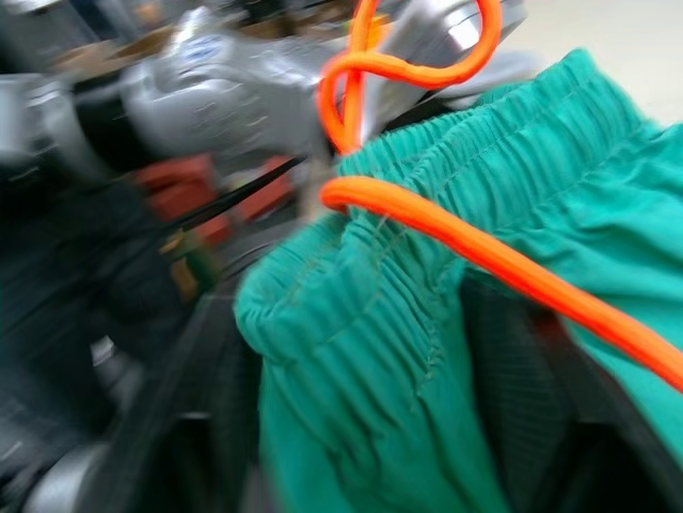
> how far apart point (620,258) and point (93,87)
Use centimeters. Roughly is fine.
roughly 24cm
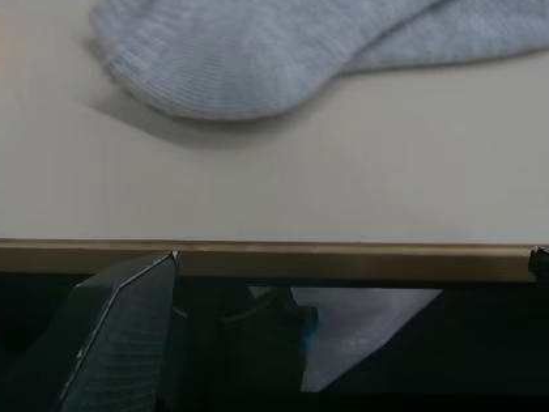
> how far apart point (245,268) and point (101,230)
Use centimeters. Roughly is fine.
roughly 5cm
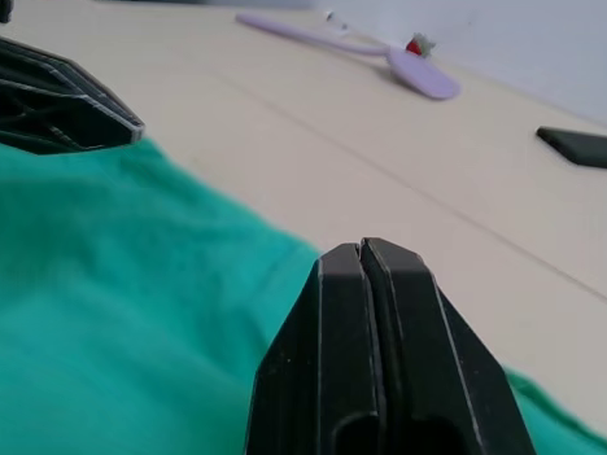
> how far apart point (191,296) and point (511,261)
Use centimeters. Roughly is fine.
roughly 20cm
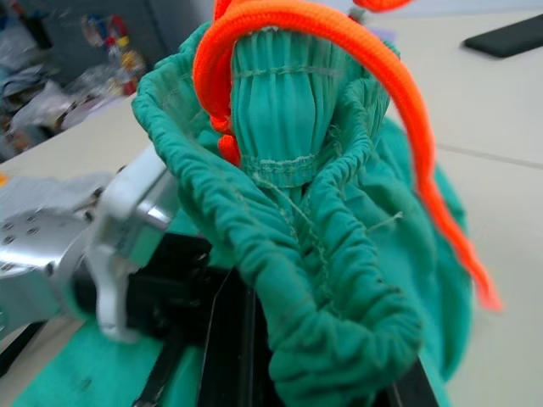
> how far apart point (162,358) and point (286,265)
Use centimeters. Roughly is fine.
roughly 14cm
